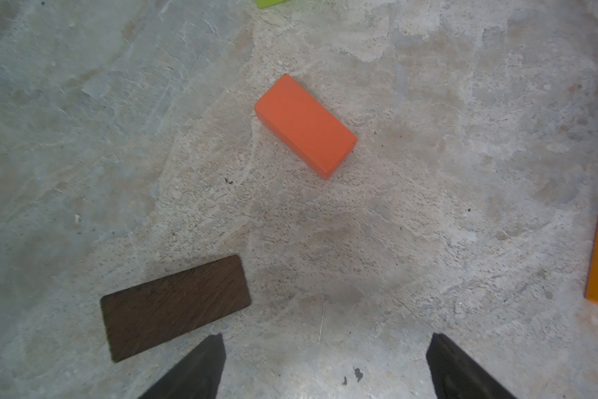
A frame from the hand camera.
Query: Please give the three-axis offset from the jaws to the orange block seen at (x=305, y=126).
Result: 1.1 cm left, 6.5 cm up and 9.0 cm forward.
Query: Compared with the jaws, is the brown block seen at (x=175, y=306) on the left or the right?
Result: Left.
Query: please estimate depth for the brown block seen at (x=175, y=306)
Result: 12.6 cm.
